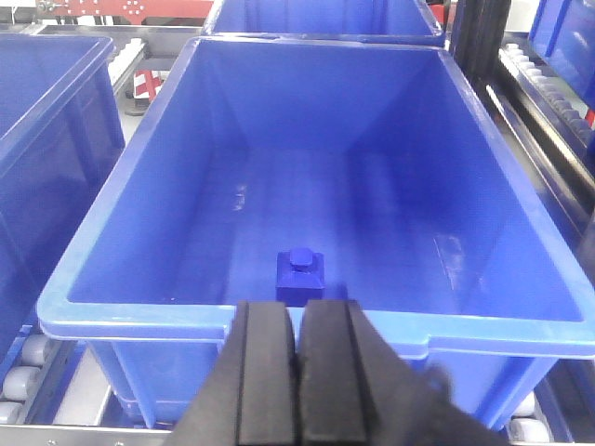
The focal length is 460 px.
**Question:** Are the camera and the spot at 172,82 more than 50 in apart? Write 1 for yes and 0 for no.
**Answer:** 0

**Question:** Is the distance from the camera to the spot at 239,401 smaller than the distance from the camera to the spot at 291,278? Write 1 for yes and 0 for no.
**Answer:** 1

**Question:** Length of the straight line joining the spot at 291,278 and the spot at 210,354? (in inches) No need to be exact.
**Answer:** 5 in.

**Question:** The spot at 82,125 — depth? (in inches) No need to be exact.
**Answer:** 22 in.

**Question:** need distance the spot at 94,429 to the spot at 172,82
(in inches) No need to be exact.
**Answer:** 14 in.

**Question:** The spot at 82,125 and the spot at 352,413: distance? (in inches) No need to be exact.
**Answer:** 23 in.

